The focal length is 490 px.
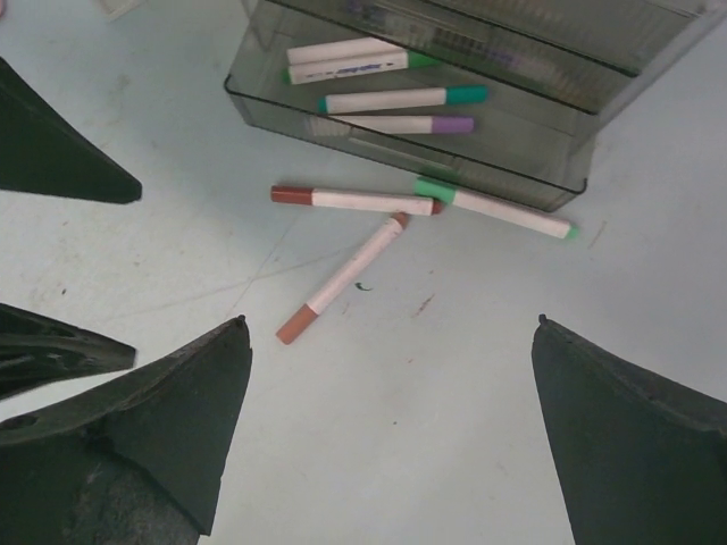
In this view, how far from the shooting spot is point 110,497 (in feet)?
0.254

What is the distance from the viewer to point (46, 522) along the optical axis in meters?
0.065

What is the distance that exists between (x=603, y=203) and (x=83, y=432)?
368mm

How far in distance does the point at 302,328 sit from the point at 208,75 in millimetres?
206

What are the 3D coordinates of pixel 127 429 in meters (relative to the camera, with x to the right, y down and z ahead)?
(-0.038, 0.026, 0.082)

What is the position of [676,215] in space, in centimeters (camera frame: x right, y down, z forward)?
(23.7, -4.3, 35.3)

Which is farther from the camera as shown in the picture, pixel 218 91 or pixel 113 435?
pixel 218 91

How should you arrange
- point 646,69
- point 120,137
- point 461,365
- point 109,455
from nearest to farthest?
point 109,455 < point 646,69 < point 461,365 < point 120,137

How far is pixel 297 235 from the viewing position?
1.182 feet

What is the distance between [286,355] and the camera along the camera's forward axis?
349 mm

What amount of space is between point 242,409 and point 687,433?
0.315 metres

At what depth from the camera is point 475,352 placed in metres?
0.345

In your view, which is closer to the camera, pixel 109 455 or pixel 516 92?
pixel 109 455

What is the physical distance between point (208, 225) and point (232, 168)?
4.6cm

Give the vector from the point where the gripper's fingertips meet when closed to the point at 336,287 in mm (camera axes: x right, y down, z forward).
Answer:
(-27, -6, 199)

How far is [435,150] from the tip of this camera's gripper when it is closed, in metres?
0.189

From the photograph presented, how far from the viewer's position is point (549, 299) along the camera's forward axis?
0.348 metres

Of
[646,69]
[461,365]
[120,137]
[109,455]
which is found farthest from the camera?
[120,137]

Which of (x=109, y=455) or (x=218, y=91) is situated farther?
(x=218, y=91)

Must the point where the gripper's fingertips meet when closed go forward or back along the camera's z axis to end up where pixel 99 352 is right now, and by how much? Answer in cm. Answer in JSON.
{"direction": "forward", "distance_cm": 4.2}

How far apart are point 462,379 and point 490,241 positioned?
4.02 inches

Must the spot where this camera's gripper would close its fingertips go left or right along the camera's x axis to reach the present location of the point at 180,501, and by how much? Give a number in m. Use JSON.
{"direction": "left", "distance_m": 0.046}

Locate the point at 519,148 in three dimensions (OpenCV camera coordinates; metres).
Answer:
(0.118, -0.094, 0.361)

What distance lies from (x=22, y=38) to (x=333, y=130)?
0.857ft

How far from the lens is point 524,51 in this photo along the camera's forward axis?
0.272 m

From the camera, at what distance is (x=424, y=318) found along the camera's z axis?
34.9 cm

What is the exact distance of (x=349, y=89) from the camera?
0.369m
